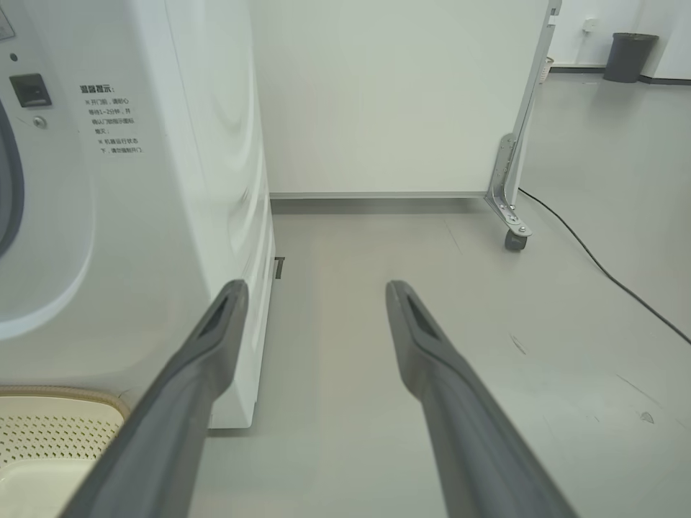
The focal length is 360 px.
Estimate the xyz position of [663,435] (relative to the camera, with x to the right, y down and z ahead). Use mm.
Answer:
(458, 255, 523)

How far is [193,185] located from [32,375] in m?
0.32

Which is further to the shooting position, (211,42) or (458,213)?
(458,213)

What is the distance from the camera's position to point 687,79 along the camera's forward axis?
8.886 feet

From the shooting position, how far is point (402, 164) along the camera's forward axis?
3.064 ft

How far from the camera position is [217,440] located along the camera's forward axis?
48.2cm

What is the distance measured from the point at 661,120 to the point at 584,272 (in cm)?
163.6

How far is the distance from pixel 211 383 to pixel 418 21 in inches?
34.46

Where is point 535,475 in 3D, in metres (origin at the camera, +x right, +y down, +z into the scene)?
(0.032, 0.036, 0.059)

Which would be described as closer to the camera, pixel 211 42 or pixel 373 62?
pixel 211 42

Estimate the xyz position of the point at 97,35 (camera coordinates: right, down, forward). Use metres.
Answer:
(-0.148, -0.135, 0.200)

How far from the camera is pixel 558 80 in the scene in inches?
112.28

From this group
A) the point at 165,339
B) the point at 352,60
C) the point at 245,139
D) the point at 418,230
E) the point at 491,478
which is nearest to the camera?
the point at 491,478

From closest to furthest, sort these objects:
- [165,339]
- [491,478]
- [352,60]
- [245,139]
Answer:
[491,478] < [165,339] < [245,139] < [352,60]

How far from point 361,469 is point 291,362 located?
0.704ft

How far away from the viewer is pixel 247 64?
0.56 metres

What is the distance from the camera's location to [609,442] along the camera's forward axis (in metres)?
0.51

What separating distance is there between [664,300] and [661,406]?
0.30 metres

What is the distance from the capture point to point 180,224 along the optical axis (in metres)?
0.27

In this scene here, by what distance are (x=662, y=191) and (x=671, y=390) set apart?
2.936 feet

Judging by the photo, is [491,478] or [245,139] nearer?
[491,478]

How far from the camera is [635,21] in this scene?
2.87 m

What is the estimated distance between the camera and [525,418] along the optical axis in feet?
1.77
